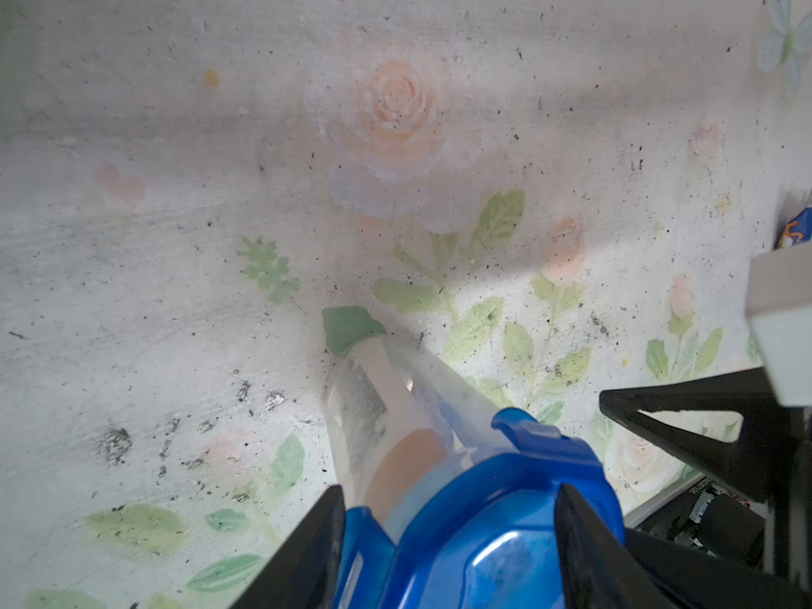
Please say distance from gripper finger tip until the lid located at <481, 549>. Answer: About 0.012m
